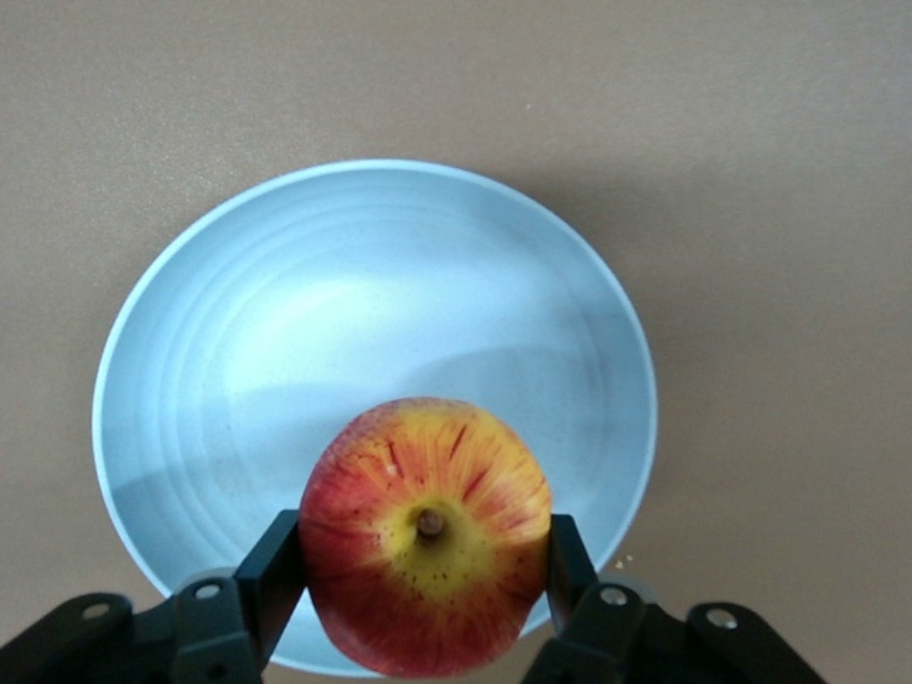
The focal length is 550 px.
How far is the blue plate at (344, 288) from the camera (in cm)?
18.6
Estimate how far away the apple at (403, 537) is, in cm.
13.8
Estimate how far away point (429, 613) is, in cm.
13.0
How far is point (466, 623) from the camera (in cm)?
13.1
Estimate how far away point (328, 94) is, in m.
0.190
